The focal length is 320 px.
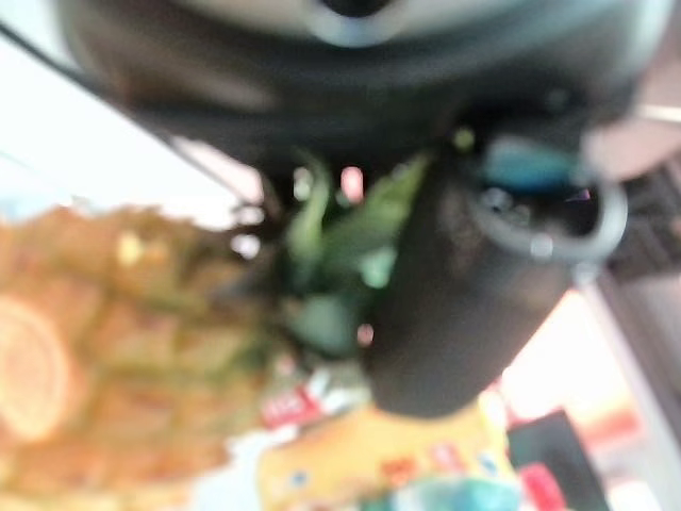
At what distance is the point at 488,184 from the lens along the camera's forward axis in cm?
5.5

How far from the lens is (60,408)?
0.233ft

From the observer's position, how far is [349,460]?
9.88 inches

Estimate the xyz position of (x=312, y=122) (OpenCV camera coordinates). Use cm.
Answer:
(-0.7, -2.5, 5.6)

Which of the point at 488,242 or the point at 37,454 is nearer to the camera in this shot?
the point at 488,242

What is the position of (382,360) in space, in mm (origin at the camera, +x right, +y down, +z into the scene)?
(7, 22, 79)

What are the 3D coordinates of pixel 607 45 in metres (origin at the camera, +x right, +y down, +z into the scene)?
(0.034, -0.030, 0.043)

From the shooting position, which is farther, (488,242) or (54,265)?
(54,265)

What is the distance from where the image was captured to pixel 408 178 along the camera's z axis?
2.96 inches

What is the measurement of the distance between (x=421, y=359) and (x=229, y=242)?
0.202 ft

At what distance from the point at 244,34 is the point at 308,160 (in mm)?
28

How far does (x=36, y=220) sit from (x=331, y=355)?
7.9 cm

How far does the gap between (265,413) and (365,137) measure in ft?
0.256

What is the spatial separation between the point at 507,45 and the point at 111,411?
0.349 feet

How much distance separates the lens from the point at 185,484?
0.086 metres

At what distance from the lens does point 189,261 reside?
8.6cm

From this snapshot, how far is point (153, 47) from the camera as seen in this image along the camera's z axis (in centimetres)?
4.4

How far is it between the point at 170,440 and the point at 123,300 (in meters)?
0.038

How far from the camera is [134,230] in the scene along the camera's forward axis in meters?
0.082

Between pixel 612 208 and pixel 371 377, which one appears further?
pixel 371 377

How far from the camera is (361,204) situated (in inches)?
3.29
